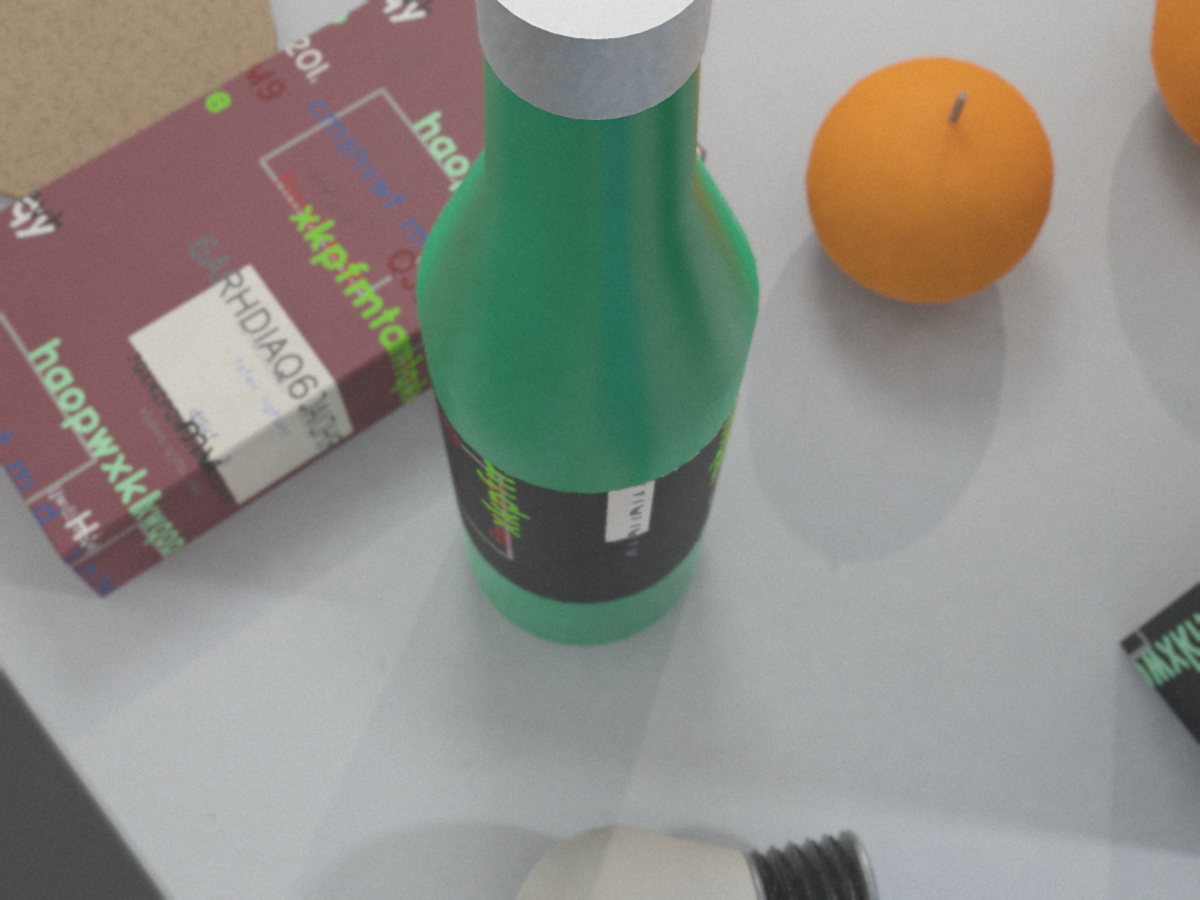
Q: The bottle at pixel (587, 317) from the surface at (479, 567), distance? [inches] Number only.
A: 5.7
Q: For this image, determine the depth of the surface at (479, 567). [inches] Number only.
A: 14.8
Q: Which is further into the scene, the surface at (1126, 468) or the bottle at pixel (587, 317)?
A: surface at (1126, 468)
Q: Check which of the surface at (63, 262) and the surface at (460, 480) is farther from the camera.
A: surface at (63, 262)
Q: Checking: how far is the surface at (1091, 548) from my camera right now? [inches] Number only.
A: 15.9
Q: How far from the camera would you say the surface at (883, 667) is? [inches] Number only.
A: 15.5
Q: What's the distance to the surface at (797, 440) from the camera position? [inches] Number only.
A: 16.3
